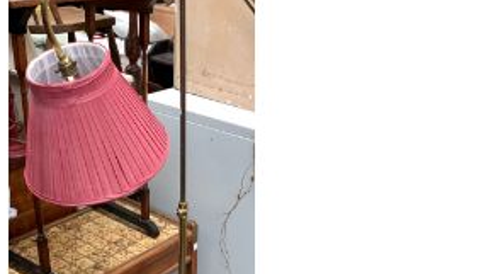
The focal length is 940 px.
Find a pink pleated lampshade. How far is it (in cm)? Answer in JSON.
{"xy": [89, 131], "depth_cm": 172.6}
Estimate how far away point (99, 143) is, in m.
1.733
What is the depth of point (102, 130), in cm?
173.4
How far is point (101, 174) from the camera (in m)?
1.741
